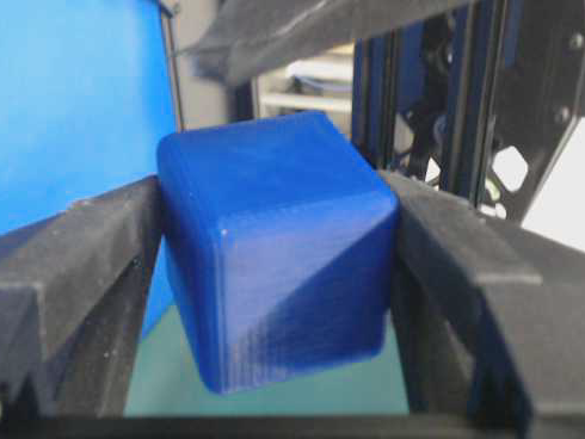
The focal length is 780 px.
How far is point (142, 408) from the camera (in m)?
0.598
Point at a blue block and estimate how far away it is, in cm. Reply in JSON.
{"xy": [273, 248], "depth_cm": 13.9}
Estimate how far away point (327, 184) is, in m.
0.147
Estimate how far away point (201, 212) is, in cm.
14.0
